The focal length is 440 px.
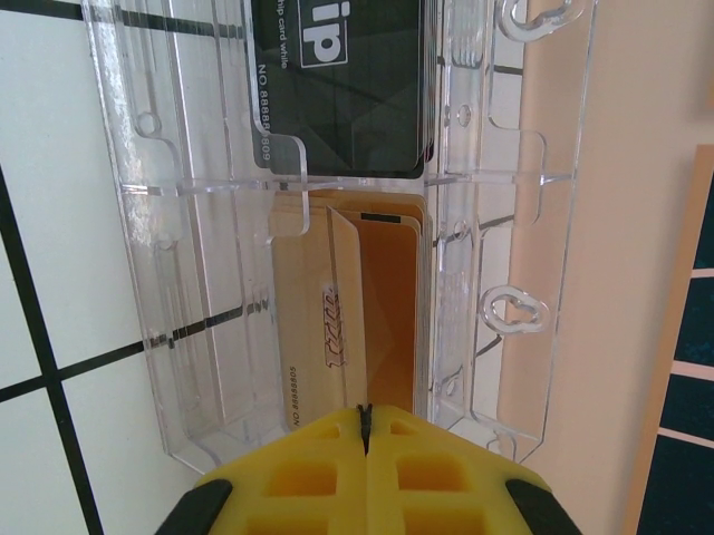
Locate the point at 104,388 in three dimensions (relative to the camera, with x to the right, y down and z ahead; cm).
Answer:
(-8.1, 3.7, 14.1)

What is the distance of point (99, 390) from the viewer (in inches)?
5.50

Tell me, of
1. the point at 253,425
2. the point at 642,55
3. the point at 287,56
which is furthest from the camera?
the point at 642,55

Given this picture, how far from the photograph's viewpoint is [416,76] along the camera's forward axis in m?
0.105

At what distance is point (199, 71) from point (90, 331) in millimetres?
89

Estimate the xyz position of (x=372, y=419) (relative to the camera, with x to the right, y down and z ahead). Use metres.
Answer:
(0.003, 0.028, 0.083)

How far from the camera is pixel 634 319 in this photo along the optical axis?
0.323 m

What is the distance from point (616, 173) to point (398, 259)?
0.855 feet

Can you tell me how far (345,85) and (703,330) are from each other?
314mm

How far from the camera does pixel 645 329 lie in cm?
32.0

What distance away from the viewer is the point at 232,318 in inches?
6.67

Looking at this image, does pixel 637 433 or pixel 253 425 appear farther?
pixel 637 433

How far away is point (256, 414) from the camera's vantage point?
0.611 ft

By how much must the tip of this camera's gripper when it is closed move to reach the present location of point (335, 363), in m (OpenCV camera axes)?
(-0.009, -0.007, 0.040)

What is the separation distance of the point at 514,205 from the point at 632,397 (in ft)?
0.575

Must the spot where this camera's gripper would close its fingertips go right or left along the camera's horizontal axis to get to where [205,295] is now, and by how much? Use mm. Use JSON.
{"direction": "left", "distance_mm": 57}

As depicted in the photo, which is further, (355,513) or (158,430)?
(158,430)

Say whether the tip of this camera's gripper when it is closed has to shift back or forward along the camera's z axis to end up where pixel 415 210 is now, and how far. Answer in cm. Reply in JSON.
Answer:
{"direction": "forward", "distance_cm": 2.3}

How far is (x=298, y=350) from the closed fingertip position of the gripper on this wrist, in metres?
0.057

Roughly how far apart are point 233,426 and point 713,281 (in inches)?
12.22

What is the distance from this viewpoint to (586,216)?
0.325 m

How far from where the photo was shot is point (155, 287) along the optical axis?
0.479 ft

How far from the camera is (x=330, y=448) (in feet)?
0.238

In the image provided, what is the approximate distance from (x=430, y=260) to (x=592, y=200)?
0.254m

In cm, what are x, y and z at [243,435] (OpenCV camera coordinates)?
(-4.7, 6.8, 18.4)

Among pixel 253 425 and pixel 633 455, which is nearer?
pixel 253 425

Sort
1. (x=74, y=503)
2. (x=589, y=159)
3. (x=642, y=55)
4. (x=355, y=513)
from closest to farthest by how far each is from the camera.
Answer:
(x=355, y=513) → (x=74, y=503) → (x=642, y=55) → (x=589, y=159)
